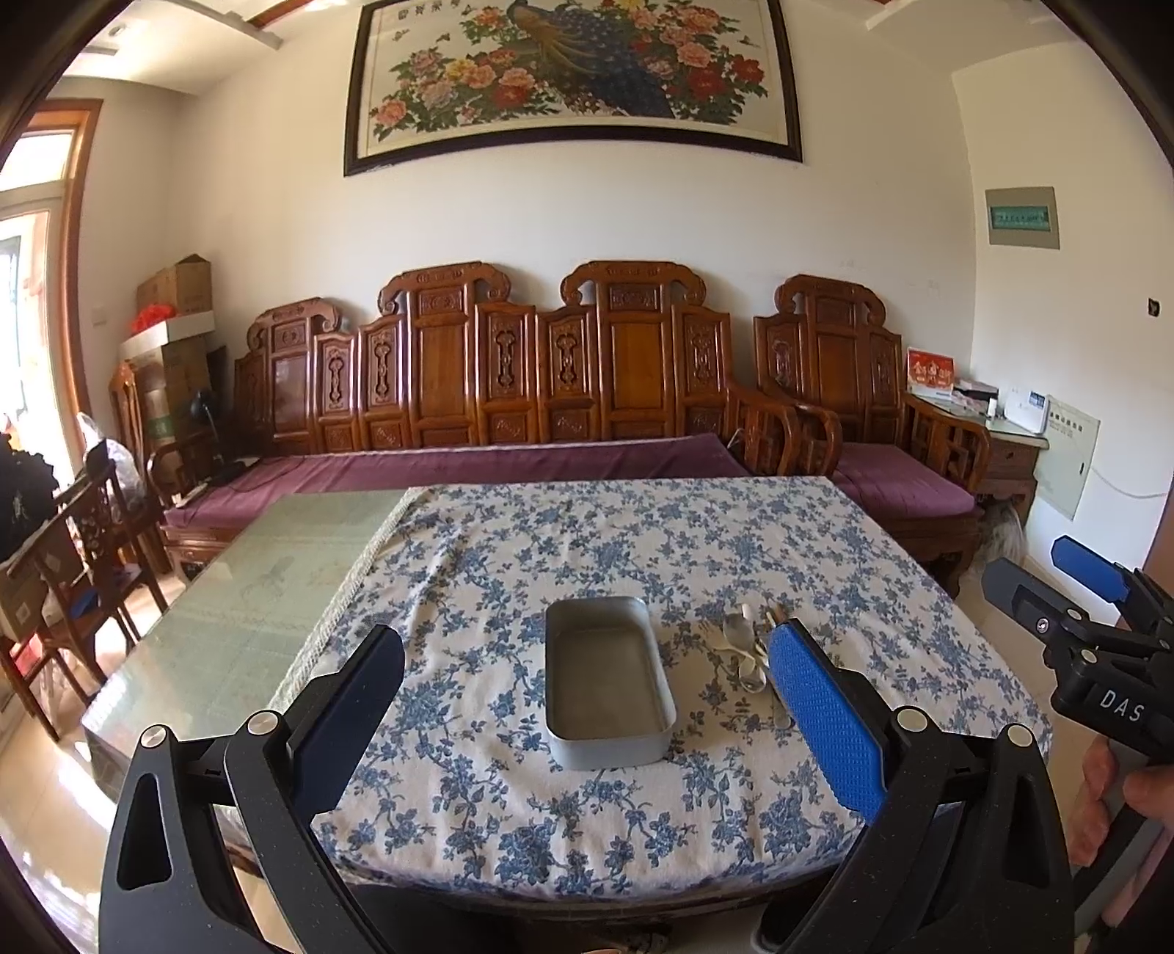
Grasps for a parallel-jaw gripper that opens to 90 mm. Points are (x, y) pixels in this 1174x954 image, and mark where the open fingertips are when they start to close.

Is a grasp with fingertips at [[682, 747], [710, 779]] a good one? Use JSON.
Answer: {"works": false, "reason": "misses"}

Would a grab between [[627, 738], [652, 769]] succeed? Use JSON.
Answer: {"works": true}

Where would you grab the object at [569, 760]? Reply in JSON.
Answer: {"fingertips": [[644, 724], [688, 704]]}

